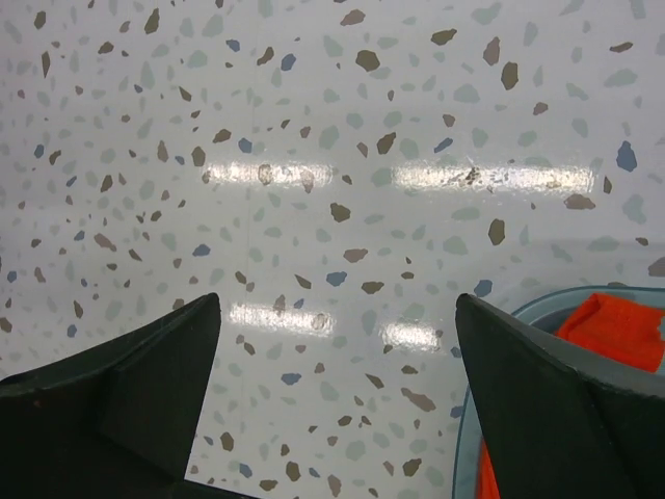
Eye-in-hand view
**Question:** Depth reading at the cloth seen at (617, 327)? Answer in metres. Digits only.
**Answer:** 0.227

**Question:** Compute the lateral displacement of the cloth seen at (617, 327) from the center of the fingertips. Answer in metres. Digits only. Count right as positive.
**Answer:** 0.157

